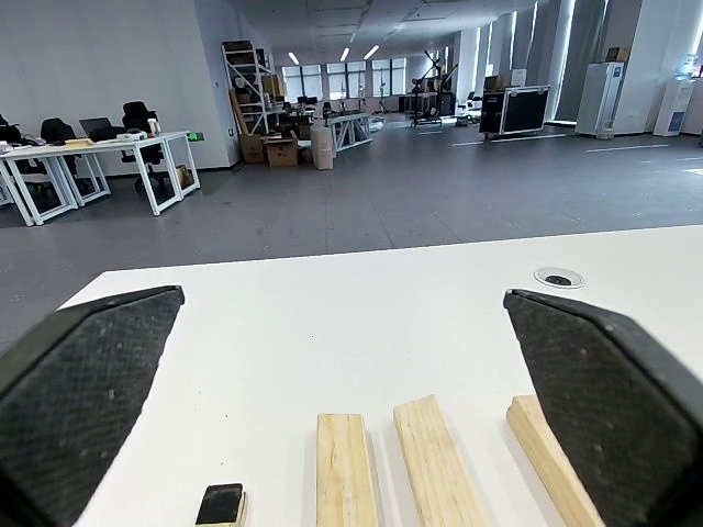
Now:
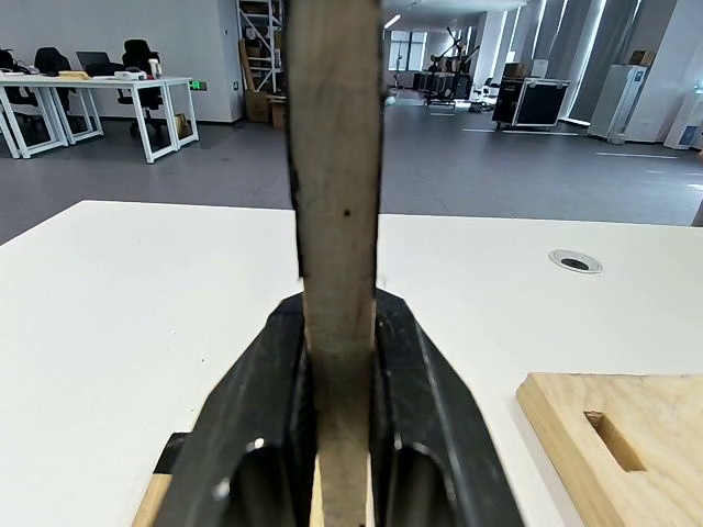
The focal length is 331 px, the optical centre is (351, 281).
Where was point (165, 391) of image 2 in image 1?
[197, 447]
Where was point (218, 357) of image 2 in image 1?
[239, 410]
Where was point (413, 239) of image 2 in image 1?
[406, 274]
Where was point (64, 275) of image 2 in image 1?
hidden
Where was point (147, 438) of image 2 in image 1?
[187, 492]
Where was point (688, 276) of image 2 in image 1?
[668, 280]
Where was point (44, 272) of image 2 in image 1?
hidden
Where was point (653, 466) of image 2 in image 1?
hidden
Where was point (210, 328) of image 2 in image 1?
[230, 384]
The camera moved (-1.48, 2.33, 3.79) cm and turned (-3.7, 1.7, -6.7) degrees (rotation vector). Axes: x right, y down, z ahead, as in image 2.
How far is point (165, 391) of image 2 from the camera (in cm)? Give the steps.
Same point in image 1: (197, 447)
Lens distortion: small
Without the rotation = (197, 447) rotated by (3.7, -1.7, 6.7) degrees = (172, 404)
Parallax in y = 404 − 391 = 13 px
Pixels from centre = 404 − 281 = 123 px
Depth = (focal length × move down − pixels from centre × move ahead) ÷ parallax = (331 × 2.33 − 123 × 3.79) ÷ 13 = (771.23 − 466.17) ÷ 13 = 305.06 ÷ 13 = 23.5 cm
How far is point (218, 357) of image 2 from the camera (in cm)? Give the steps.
Same point in image 1: (239, 410)
Lens distortion: small
Without the rotation = (239, 410) rotated by (3.7, -1.7, 6.7) degrees = (218, 373)
Parallax in y = 373 − 357 = 16 px
Pixels from centre = 373 − 281 = 92 px
Depth = (focal length × move down − pixels from centre × move ahead) ÷ parallax = (331 × 2.33 − 92 × 3.79) ÷ 16 = (771.23 − 348.68) ÷ 16 = 422.55 ÷ 16 = 26.4 cm
